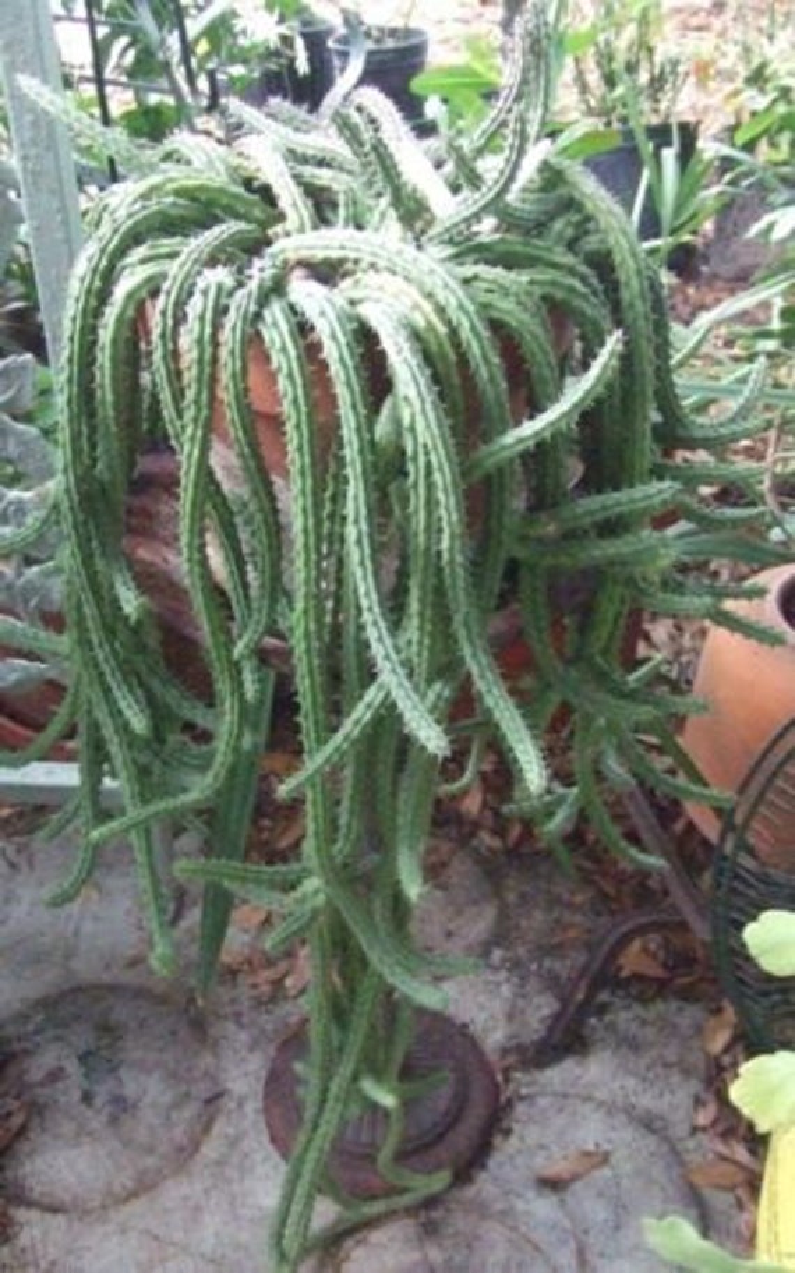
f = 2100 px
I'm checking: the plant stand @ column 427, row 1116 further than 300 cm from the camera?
No.
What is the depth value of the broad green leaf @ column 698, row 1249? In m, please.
1.280 m.
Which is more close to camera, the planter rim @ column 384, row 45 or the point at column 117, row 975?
The point at column 117, row 975.
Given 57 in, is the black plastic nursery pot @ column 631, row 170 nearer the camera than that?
No.
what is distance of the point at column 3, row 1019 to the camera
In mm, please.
1990 mm.
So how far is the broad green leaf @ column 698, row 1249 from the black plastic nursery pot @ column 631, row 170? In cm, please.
201.6 cm.
